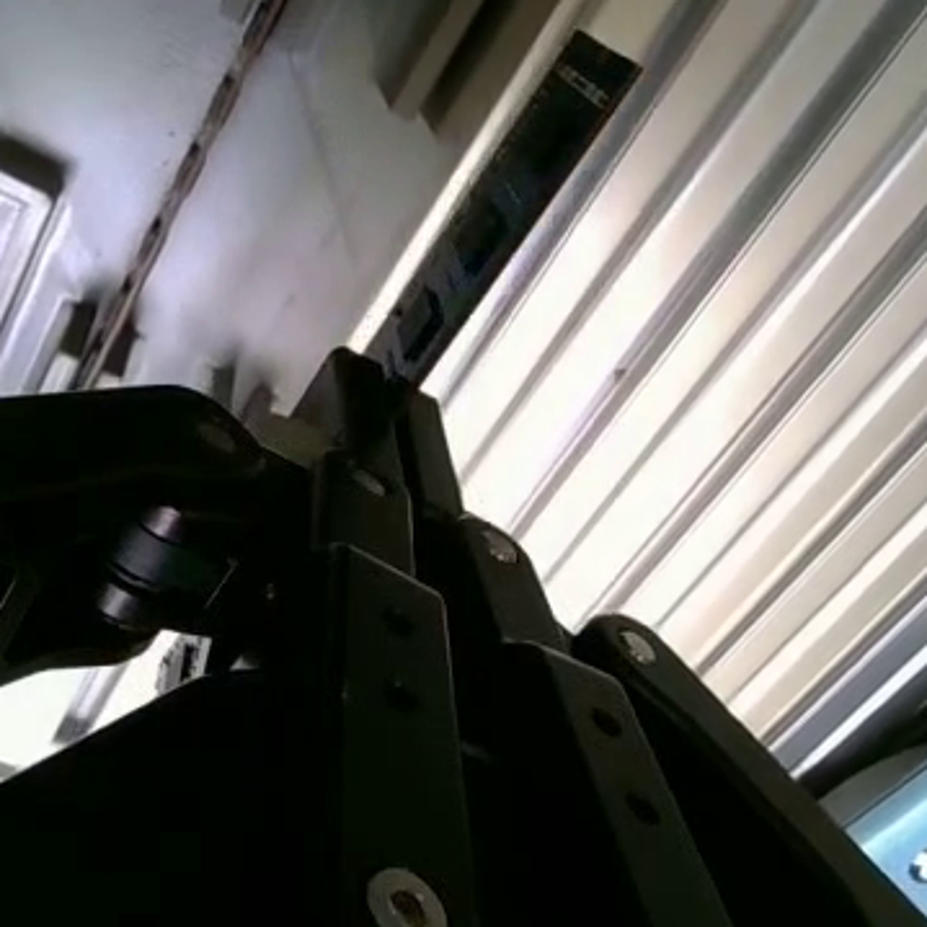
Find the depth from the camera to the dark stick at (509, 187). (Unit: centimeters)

13.7 cm

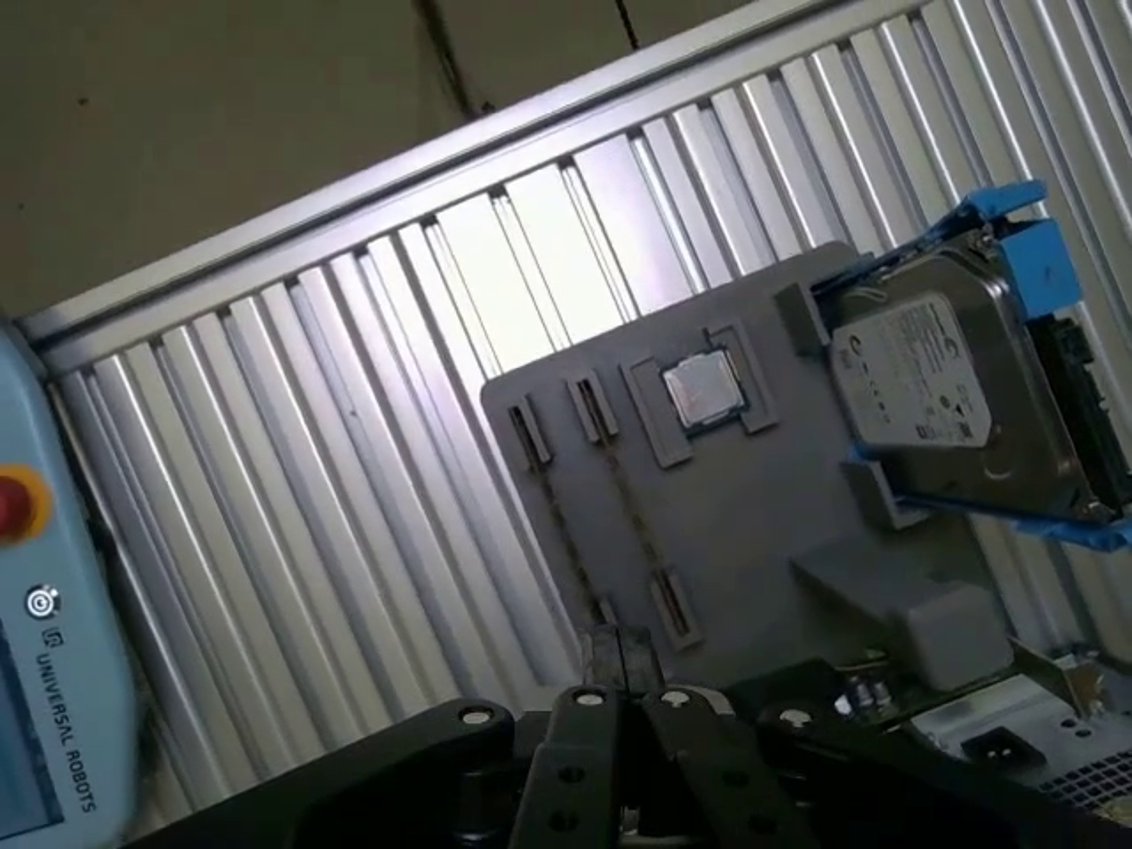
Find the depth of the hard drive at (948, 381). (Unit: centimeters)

25.5 cm

